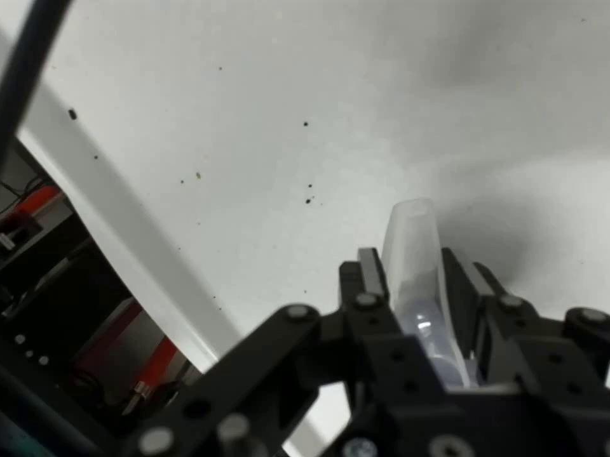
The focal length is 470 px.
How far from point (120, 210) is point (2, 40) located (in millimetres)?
115

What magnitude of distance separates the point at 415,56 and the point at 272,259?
156 millimetres

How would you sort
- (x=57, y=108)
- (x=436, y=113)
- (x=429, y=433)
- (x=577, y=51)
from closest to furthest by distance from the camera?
1. (x=429, y=433)
2. (x=577, y=51)
3. (x=436, y=113)
4. (x=57, y=108)

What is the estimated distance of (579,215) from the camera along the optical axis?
0.22m

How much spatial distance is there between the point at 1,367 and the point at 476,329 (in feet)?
1.23

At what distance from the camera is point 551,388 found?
8.8 centimetres

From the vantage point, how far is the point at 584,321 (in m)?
0.12

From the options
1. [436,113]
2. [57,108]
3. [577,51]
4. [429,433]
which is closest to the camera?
[429,433]

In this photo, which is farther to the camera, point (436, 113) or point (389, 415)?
point (436, 113)

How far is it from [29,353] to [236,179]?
11.01 inches

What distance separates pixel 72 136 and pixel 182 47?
0.352ft

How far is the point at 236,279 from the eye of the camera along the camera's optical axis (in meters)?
0.33

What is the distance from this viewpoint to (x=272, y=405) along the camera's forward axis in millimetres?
106

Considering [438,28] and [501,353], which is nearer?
[501,353]

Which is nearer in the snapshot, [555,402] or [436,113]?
[555,402]

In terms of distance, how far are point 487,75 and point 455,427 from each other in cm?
16.4

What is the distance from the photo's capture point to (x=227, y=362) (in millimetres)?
102

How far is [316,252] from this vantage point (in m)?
0.29

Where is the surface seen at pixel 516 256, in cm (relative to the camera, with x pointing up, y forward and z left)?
(-1.5, 24.3, -11.2)

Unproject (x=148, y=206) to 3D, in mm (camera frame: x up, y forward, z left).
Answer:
(15, 313, 103)

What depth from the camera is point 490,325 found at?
4.97 inches

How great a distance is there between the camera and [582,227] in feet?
0.73

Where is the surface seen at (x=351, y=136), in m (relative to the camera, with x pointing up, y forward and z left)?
(0.046, 0.233, -0.024)
